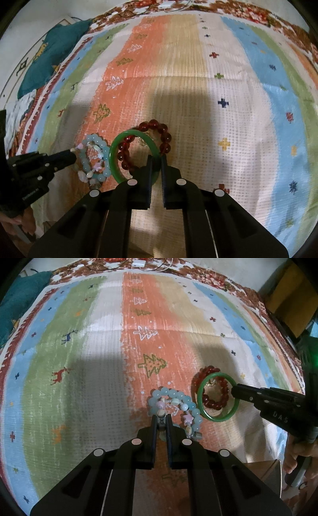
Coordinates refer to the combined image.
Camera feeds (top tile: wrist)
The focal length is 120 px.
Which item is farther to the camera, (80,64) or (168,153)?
(80,64)

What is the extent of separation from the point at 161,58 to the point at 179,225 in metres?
0.274

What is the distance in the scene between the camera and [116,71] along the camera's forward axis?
0.744 ft

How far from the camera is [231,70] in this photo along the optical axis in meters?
0.168

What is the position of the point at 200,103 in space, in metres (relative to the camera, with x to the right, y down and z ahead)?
(0.057, -0.037, 0.158)

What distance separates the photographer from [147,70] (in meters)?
0.206

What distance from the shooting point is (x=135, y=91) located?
0.628ft

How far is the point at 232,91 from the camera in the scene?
15.3 centimetres

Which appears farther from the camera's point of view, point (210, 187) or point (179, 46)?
point (179, 46)

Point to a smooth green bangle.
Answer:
[117,157]

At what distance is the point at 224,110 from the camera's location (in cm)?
14.6

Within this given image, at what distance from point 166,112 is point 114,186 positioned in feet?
0.399

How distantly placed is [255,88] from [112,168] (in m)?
0.244

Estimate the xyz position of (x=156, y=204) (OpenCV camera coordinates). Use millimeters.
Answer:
(-2, 85, 121)

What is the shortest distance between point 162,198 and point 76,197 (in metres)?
0.142

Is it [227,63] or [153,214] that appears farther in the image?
[227,63]

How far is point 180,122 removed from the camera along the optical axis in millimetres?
155

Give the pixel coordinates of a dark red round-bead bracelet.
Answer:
(160,134)

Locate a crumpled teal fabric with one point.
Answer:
(51, 59)

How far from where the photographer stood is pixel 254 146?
119mm
